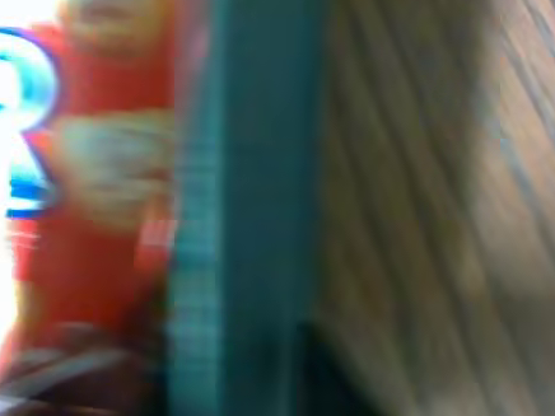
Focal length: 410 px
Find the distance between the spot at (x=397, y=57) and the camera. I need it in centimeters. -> About 11.9 cm
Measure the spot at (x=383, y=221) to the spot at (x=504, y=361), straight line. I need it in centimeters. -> About 5.1 cm
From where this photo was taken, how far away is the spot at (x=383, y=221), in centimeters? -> About 12.3 cm
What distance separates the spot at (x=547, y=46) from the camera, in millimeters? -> About 112 mm
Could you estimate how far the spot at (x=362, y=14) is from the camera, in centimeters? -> About 12.0 cm
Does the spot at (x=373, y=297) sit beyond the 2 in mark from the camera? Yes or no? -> Yes
